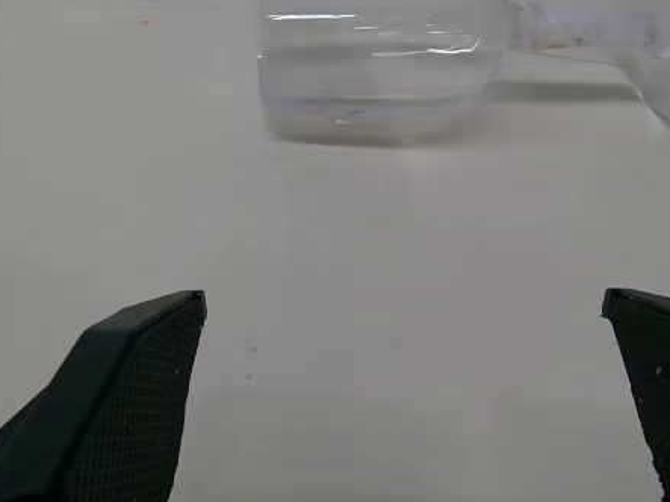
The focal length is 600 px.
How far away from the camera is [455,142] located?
0.24 m

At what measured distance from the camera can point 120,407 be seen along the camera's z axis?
69mm

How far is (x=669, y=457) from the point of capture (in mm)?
83

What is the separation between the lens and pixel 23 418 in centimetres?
6.5

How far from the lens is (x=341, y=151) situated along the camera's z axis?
23.5cm

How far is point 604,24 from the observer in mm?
272

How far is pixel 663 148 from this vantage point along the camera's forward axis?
254mm

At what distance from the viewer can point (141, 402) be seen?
0.246 ft

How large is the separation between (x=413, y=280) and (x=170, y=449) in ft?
0.40

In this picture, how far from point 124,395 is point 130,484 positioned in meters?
0.01

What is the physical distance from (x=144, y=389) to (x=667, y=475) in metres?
0.07

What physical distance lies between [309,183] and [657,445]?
15.7cm

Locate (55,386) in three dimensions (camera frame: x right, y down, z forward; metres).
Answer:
(-0.032, 0.015, 0.068)

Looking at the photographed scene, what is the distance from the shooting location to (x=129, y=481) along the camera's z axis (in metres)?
0.07

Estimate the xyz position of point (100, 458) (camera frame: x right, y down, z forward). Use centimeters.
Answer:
(-2.5, 2.2, 6.4)

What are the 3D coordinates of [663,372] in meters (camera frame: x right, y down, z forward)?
(0.047, 0.018, 0.085)
